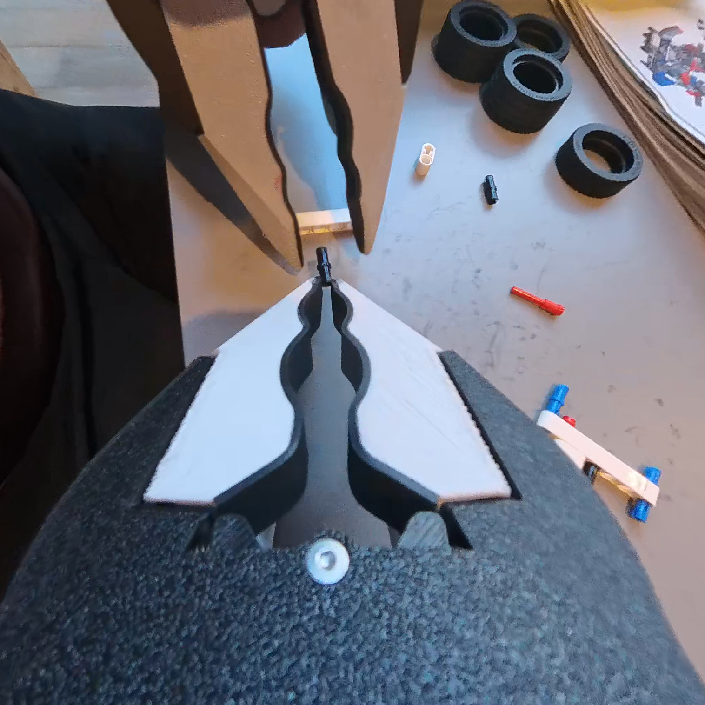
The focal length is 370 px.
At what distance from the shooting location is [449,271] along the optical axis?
0.19 metres

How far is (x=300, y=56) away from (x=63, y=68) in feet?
3.96

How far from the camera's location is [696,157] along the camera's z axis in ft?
0.70

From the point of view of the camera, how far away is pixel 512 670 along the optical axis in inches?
1.84

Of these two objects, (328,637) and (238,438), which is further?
(238,438)

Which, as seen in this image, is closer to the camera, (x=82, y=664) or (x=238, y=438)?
(x=82, y=664)

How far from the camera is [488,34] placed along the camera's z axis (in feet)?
0.73

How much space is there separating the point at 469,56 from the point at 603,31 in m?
0.11

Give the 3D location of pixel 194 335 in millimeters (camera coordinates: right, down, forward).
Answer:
(-69, -9, 156)

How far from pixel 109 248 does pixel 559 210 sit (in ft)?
1.02

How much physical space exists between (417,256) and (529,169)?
3.74 inches

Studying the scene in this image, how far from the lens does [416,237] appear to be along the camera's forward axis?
190 mm

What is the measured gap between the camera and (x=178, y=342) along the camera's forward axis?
252mm

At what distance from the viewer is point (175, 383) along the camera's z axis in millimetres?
85

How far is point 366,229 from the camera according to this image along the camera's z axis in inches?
5.99

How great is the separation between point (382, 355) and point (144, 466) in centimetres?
5.8

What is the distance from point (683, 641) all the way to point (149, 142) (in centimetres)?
44.1

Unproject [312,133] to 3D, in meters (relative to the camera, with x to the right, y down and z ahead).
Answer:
(-0.023, -0.121, 0.195)

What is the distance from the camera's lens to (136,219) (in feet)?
0.93

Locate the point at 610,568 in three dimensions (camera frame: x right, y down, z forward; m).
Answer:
(0.037, 0.031, 0.060)
